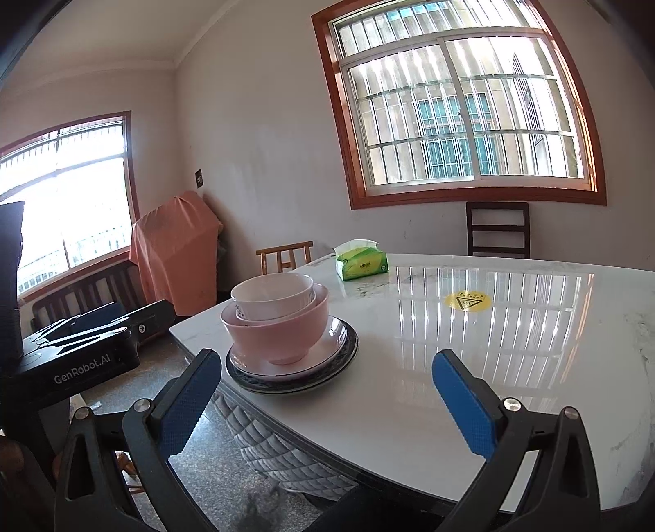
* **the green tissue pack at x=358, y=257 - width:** 137 millimeters
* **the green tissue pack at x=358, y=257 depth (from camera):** 680 millimeters
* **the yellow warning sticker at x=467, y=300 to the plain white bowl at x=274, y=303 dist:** 372 millimeters
